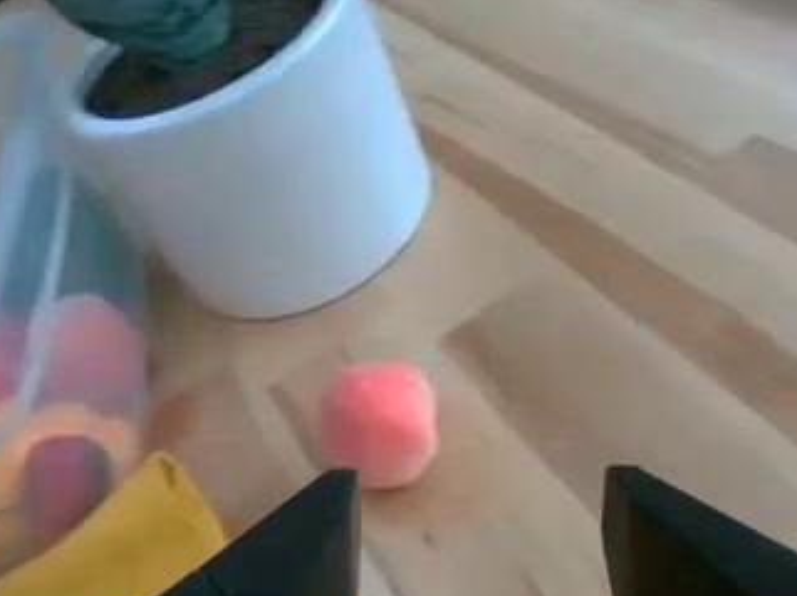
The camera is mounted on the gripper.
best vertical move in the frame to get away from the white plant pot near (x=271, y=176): down
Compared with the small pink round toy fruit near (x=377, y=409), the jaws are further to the right in the image.
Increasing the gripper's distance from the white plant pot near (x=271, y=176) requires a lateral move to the right.
